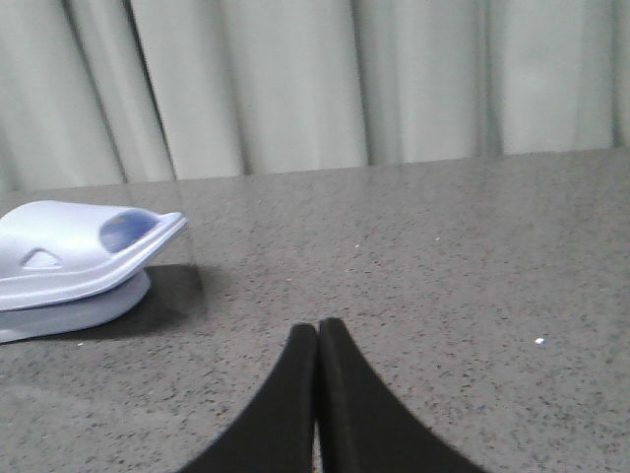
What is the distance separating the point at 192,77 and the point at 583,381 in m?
0.514

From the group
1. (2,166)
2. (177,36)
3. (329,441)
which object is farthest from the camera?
(2,166)

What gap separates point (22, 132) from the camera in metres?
0.667

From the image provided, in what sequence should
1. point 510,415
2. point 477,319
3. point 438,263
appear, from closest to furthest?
point 510,415 < point 477,319 < point 438,263

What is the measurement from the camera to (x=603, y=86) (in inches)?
21.41

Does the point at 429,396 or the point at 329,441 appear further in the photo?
the point at 429,396

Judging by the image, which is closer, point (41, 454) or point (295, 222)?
point (41, 454)

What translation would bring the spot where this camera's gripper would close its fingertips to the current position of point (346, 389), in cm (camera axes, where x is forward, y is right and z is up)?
(-3.5, 0.4, 0.4)

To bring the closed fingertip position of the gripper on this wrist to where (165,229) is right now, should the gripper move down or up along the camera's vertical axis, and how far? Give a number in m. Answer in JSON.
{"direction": "up", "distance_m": 0.030}

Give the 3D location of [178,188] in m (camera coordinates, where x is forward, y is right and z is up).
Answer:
(0.632, -0.183, 0.049)

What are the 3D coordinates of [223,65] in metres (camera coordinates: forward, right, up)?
(0.589, -0.115, 0.195)

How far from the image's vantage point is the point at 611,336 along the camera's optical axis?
0.993 feet

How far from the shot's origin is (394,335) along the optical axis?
328 millimetres

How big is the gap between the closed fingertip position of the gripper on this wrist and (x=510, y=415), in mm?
188

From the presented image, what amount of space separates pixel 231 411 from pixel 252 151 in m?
0.417

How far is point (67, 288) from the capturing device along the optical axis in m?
0.333

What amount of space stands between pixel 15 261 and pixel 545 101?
1.791 ft

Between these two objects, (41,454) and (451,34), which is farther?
(451,34)

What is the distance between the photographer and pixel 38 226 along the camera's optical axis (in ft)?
1.115

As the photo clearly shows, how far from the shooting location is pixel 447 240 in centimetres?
43.1

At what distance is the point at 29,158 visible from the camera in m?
0.685

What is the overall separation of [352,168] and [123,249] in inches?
13.90

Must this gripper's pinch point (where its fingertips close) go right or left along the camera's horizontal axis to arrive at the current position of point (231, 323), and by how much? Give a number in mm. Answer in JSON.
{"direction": "left", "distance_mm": 66}

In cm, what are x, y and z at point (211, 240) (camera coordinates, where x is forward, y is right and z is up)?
(48.9, -10.9, -1.5)

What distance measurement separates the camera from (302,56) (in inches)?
22.54

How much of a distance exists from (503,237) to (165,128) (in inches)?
17.14

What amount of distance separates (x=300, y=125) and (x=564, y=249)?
0.348 metres
